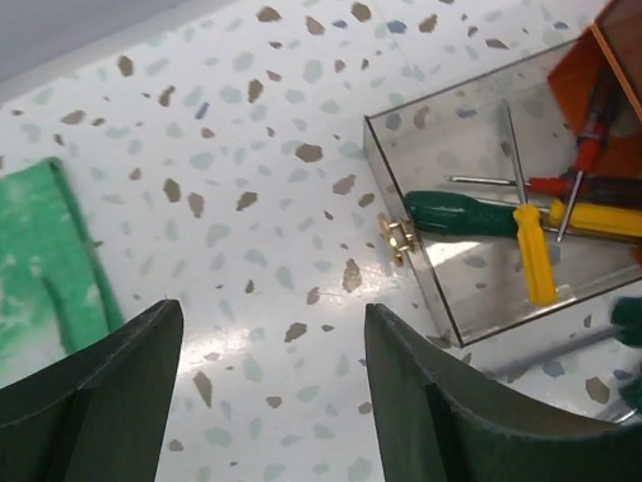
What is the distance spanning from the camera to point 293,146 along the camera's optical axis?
0.393 metres

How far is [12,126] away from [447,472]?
45.2cm

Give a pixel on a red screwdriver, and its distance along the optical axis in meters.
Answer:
(587, 149), 0.354 meters

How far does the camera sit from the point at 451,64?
401mm

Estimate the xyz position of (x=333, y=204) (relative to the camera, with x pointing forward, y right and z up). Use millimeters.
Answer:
(384, 9, 28)

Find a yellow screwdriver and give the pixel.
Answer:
(534, 258)

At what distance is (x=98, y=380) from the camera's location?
0.085 metres

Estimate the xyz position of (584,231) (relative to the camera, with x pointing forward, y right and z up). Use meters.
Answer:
(0.360, 0.187, 0.007)

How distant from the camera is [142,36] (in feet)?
1.358

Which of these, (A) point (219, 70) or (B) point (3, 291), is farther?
(A) point (219, 70)

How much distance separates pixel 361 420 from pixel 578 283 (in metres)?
0.187

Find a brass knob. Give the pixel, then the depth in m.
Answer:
(396, 236), 0.343 m

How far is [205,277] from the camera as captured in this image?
37.8cm

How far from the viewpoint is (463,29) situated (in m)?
0.405

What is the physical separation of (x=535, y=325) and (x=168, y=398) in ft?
1.000

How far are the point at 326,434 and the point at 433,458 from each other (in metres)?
0.296

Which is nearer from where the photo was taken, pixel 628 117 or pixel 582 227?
pixel 582 227

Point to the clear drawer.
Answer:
(483, 138)

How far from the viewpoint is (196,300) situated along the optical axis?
375 millimetres

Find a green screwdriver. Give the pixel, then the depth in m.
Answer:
(457,214), 0.348 m

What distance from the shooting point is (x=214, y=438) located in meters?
0.358

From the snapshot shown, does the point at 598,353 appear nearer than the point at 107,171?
Yes
